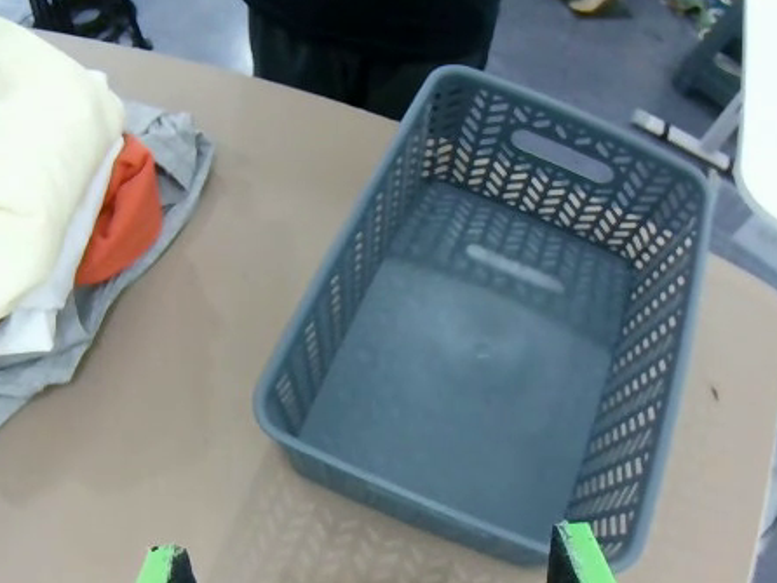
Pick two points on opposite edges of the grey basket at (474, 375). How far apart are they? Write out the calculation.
True size ~ 22.1 cm
Opposite edges: (332, 249), (679, 394)
Size in pixels = sqrt((679 - 332)**2 + (394 - 249)**2) = 376 px
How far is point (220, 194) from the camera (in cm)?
50.6
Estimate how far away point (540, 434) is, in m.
0.460
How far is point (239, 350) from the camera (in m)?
0.461
